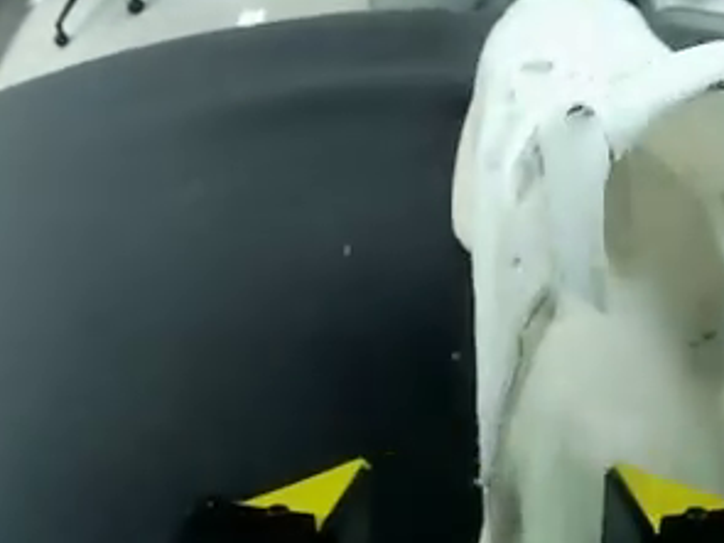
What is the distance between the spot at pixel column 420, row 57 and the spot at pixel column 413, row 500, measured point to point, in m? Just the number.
0.208
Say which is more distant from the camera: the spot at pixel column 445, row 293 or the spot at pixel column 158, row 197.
spot at pixel column 158, row 197
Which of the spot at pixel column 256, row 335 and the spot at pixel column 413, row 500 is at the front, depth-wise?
spot at pixel column 413, row 500
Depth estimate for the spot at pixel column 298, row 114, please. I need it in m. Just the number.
0.256
